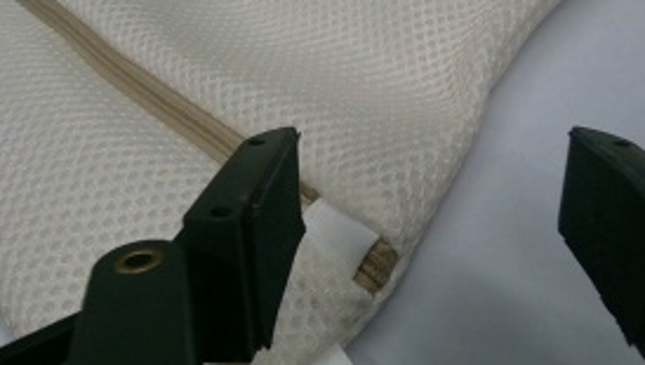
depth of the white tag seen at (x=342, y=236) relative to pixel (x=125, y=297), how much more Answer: 4.8 centimeters behind.
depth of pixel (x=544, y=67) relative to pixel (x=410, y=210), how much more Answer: 4.3 centimeters behind.
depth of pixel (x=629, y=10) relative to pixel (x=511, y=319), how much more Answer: 3.5 centimeters behind.
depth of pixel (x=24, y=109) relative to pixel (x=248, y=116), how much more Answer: 3.8 centimeters behind.
